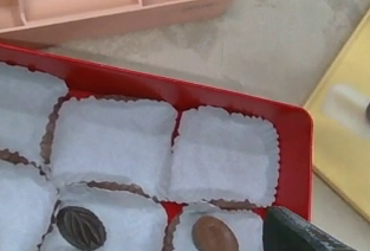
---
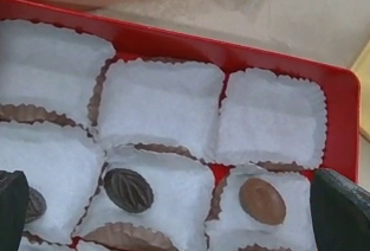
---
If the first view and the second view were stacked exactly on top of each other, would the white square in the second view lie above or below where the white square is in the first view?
Above.
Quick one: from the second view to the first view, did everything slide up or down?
Down.
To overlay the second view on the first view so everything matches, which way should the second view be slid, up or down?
Down.
